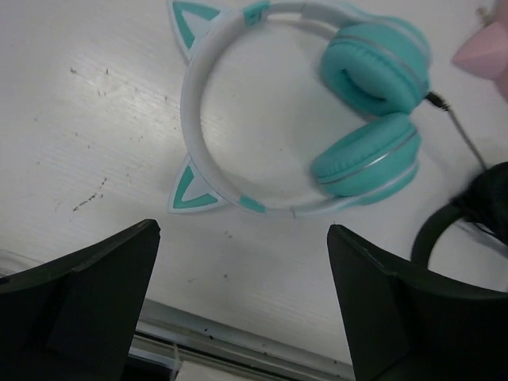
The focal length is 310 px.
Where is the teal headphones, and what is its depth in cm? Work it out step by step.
Position in the image: (376, 59)
Edges: (181, 108), (413, 108)
Apparent span = 413 - 181 = 232 px
Real span: about 18.3 cm
Depth = focal length * real span / apparent span = 310 * 18.3 / 232 = 24.5 cm
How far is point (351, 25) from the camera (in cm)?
25.2
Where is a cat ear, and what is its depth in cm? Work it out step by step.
Position in the image: (193, 196)
Edges: (168, 211), (205, 181)
Apparent span = sqrt((205 - 168)^2 + (211 - 181)^2) = 48 px
Real span: about 3.9 cm
Depth = focal length * real span / apparent span = 310 * 3.9 / 48 = 25.2 cm
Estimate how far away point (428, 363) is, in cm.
6.8
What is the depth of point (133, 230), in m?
0.129
